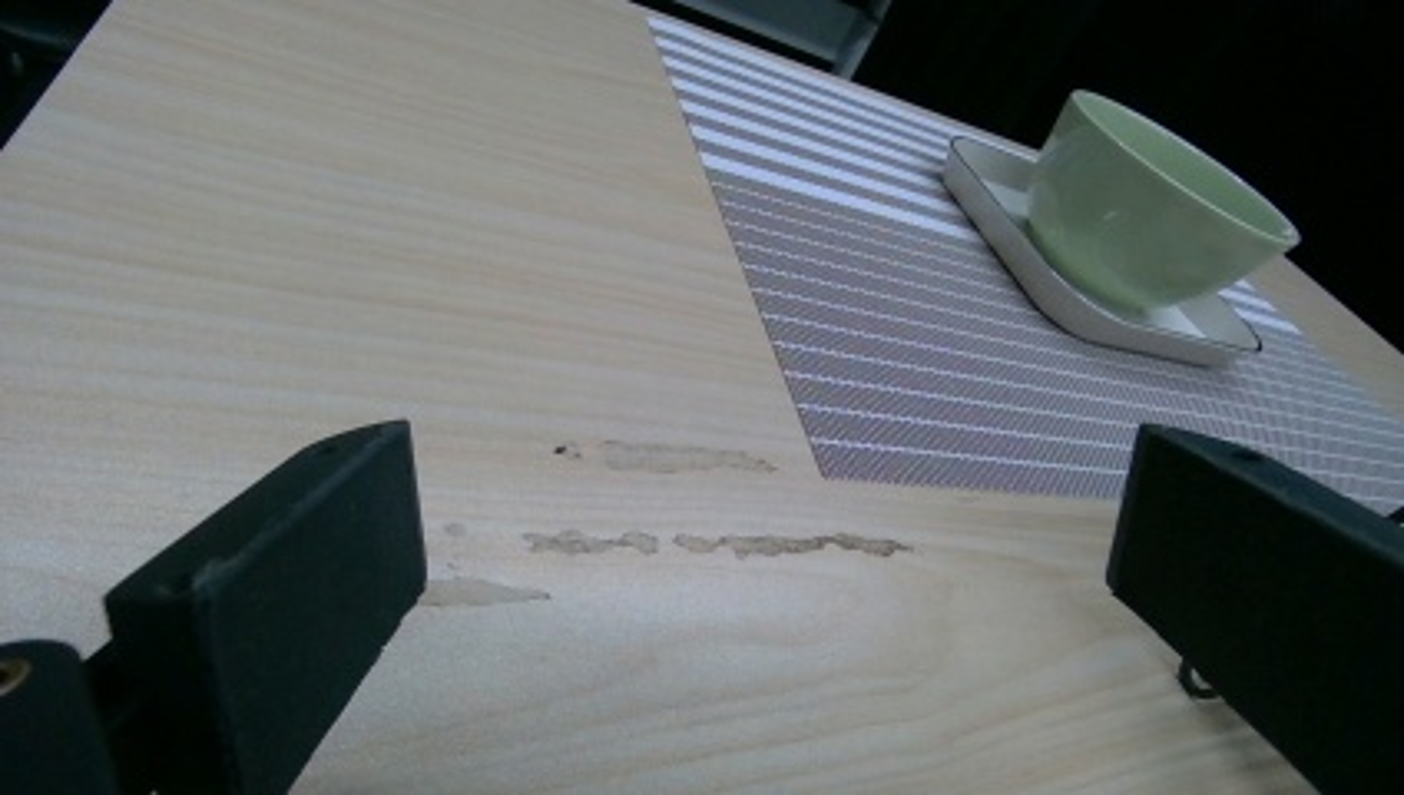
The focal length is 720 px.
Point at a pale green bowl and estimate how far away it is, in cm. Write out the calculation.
Position in the image: (1153, 226)
Edge pixels: (1040, 160), (1236, 277)
Size in the image = √((1236 - 1040)² + (277 - 160)²) = 228 px
Real size ≈ 10.0 cm
Distance from the camera = focal length · real size / size in the image = 720 · 10.0 / 228 = 31.6 cm
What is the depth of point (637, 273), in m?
0.22
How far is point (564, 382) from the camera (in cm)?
18.0
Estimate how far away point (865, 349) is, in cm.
24.5
